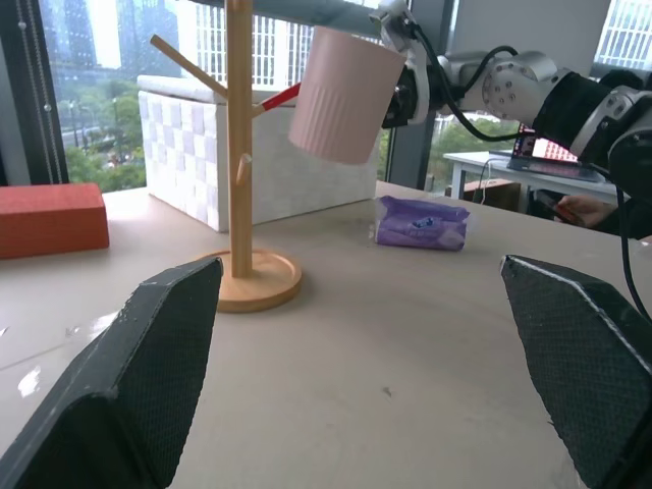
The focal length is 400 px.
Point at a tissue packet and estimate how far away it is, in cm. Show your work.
Location: (405, 223)
Edge pixels: (375, 219), (466, 226)
Size in the image = √((466 - 375)² + (226 - 219)²) = 91 px
Real size ≈ 11.5 cm
Depth = focal length · real size / size in the image = 400 · 11.5 / 91 = 50.5 cm
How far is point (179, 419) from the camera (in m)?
0.072
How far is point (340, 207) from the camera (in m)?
0.679
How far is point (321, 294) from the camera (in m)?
0.397
